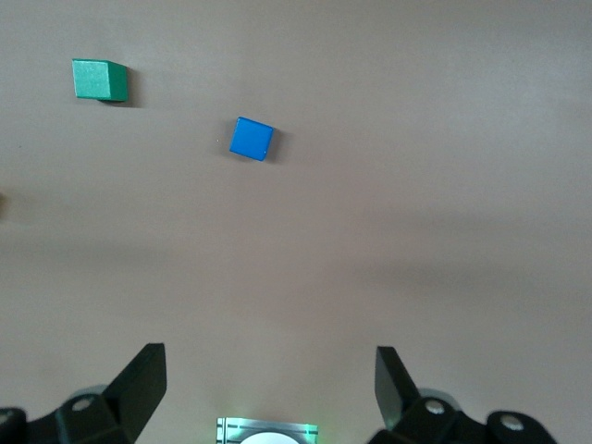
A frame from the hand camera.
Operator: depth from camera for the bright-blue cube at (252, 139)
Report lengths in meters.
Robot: 0.497 meters
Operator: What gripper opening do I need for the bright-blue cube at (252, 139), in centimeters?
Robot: 4.9 centimeters
